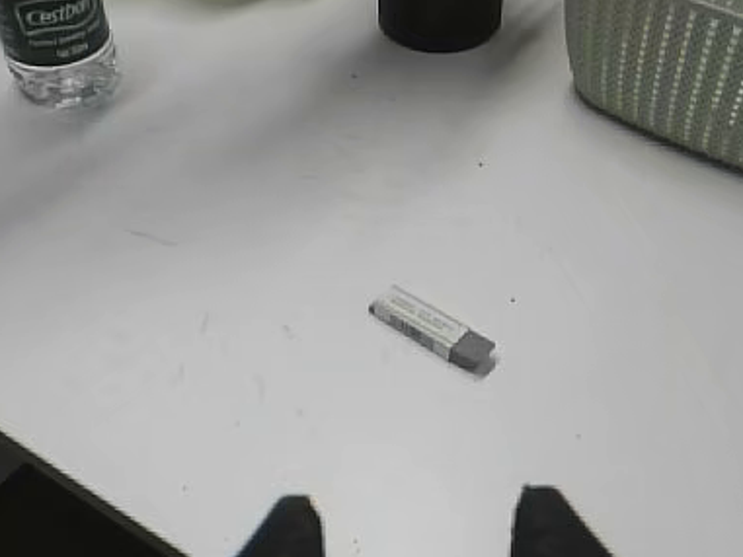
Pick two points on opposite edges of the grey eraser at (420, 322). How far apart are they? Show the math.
Real size: about 6.2 cm
Edge pixels: (379, 298), (494, 365)
Size in pixels = sqrt((494 - 379)^2 + (365 - 298)^2) = 133 px
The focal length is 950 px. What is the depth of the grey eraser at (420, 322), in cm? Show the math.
Depth = focal length * real size / size in pixels = 950 * 6.2 / 133 = 44.3 cm
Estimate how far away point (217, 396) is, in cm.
41.6
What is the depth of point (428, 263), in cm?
46.7
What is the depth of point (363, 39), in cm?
58.1
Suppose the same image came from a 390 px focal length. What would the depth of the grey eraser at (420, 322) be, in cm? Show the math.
Depth = focal length * real size / size in pixels = 390 * 6.2 / 133 = 18.2 cm
